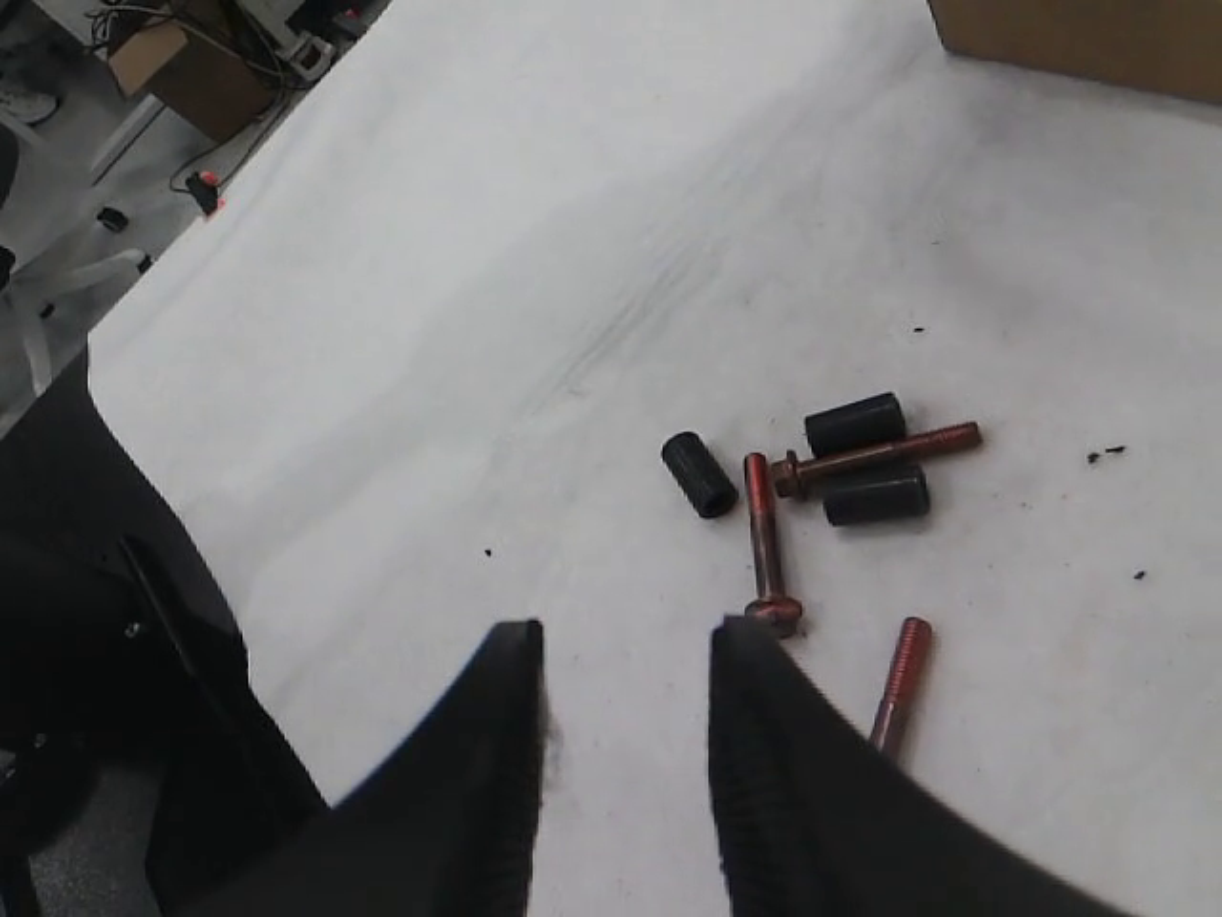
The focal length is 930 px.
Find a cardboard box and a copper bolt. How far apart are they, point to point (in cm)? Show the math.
Cardboard box: at (197, 77), depth ~ 209.2 cm
Copper bolt: at (795, 476), depth ~ 34.5 cm
Offset across the image ~ 127.4 cm
Depth offset = 209.2 - 34.5 = 174.7 cm
Total distance = sqrt(offset across the image**2 + depth offset**2) = sqrt(127.4**2 + 174.7**2) = 216.2 cm
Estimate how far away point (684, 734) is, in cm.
33.2
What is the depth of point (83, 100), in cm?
274.8
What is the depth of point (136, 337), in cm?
65.0
